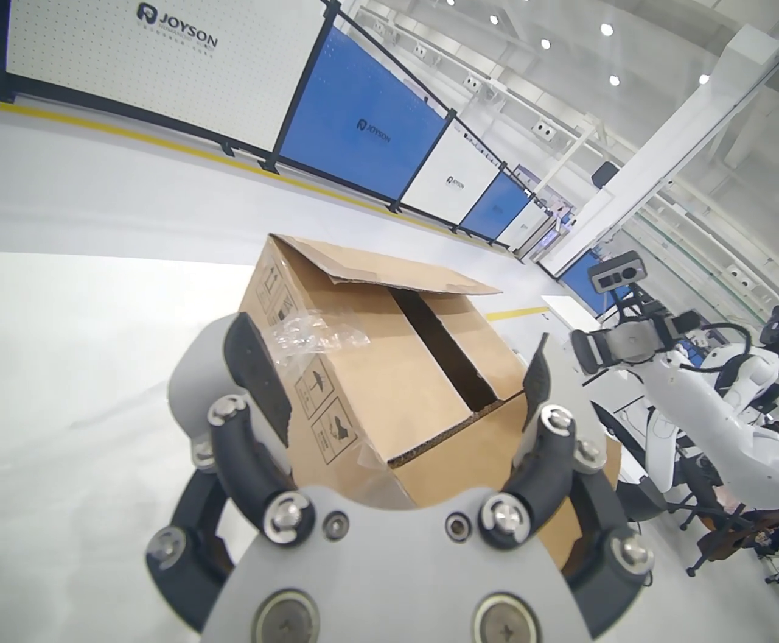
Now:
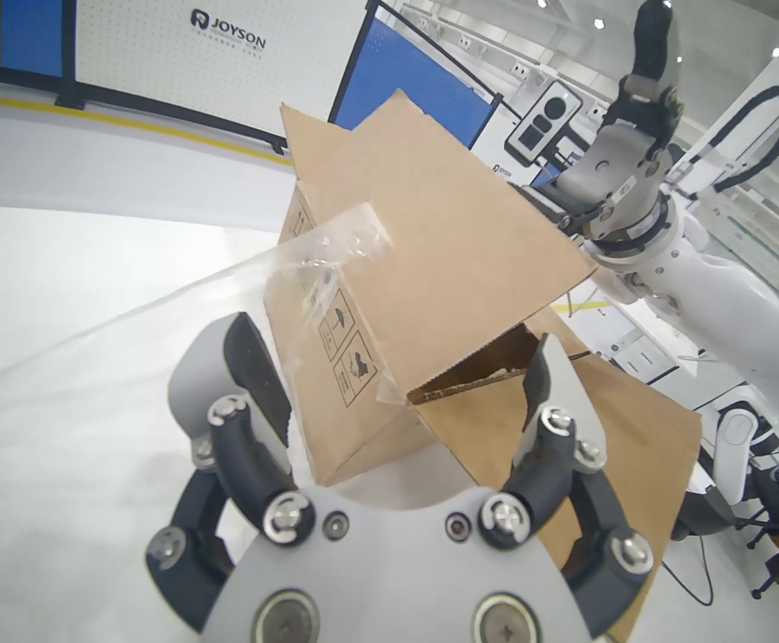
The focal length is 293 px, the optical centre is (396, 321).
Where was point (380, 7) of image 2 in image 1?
[337, 15]
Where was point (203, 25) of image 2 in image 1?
[150, 20]
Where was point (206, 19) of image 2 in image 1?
[153, 13]
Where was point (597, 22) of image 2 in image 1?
[544, 42]
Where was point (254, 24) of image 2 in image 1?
[206, 22]
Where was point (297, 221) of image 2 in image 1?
[269, 276]
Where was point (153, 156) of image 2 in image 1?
[89, 155]
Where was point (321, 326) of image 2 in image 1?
[298, 383]
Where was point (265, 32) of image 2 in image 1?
[217, 31]
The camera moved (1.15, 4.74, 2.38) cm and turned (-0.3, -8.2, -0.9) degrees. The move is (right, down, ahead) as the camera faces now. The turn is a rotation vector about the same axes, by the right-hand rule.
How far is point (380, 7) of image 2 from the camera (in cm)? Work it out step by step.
Same point in image 1: (337, 15)
Lens distortion: too large to triangulate
Estimated depth: about 174.5 cm
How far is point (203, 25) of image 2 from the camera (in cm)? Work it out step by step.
Same point in image 1: (150, 20)
Lens distortion: too large to triangulate
Estimated depth: about 146.1 cm
